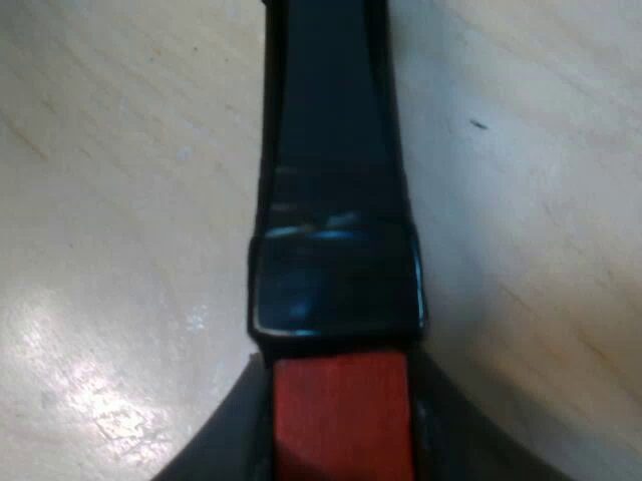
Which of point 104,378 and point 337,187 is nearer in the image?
point 337,187

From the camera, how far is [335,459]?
0.277ft

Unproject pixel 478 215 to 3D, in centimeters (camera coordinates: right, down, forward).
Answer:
(3.4, -0.8, 14.0)

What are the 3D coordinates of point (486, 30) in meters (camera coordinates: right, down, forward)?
(0.038, -0.054, 0.149)

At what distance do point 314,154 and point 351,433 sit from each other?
41 millimetres

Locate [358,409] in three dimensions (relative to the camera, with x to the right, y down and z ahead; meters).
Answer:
(0.004, 0.022, 0.086)

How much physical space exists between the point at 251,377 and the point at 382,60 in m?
0.056

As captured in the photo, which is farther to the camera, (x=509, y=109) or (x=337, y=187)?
(x=509, y=109)

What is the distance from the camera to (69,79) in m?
0.151

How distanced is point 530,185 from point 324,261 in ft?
0.235

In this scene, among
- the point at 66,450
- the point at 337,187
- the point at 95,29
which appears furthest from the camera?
the point at 95,29

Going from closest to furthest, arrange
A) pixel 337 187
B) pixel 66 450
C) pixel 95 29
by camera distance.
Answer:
pixel 337 187 < pixel 66 450 < pixel 95 29

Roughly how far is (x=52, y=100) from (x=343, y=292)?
10.2 cm

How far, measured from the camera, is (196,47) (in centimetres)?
15.1

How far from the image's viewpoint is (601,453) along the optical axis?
0.128 metres

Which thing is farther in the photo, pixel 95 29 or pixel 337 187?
pixel 95 29

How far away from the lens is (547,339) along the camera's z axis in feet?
0.438

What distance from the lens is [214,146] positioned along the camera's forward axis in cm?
14.6

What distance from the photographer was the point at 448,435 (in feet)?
0.246

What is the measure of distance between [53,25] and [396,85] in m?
0.087

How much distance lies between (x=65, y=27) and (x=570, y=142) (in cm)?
12.6

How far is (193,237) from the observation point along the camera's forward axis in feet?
0.464

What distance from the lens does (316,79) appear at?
0.317ft
